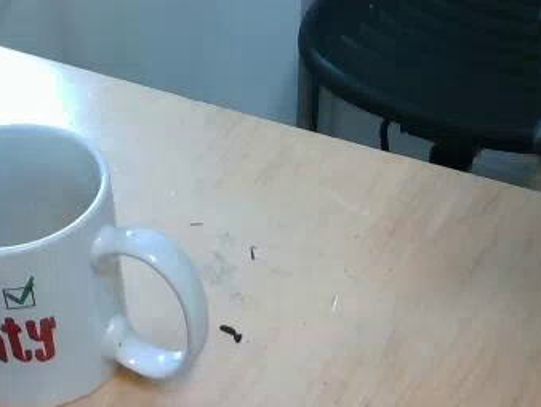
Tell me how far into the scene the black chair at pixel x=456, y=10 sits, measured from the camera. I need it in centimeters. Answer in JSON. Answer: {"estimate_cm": 100.6}
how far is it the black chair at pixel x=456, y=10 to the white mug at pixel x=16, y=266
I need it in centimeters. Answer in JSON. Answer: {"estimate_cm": 74.5}
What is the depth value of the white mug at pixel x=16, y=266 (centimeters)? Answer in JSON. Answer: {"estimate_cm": 34.9}
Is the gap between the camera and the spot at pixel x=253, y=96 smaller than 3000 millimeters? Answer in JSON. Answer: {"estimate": true}
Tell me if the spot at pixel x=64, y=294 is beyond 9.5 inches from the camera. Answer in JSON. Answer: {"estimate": true}
